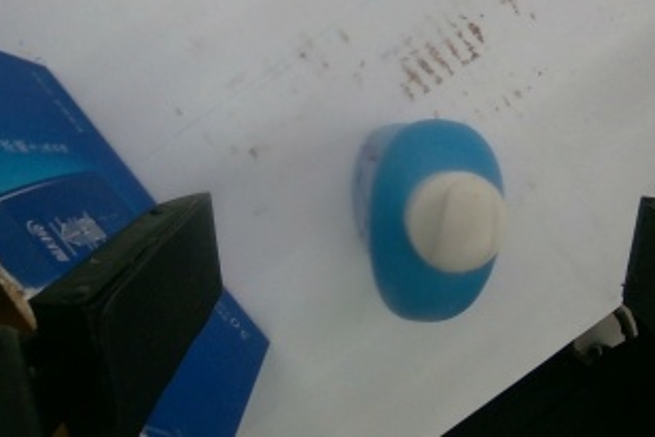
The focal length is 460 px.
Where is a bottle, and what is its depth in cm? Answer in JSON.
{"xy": [431, 217], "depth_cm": 14.4}
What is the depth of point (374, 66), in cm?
32.8
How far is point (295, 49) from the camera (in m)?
0.322
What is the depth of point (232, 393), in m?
0.250
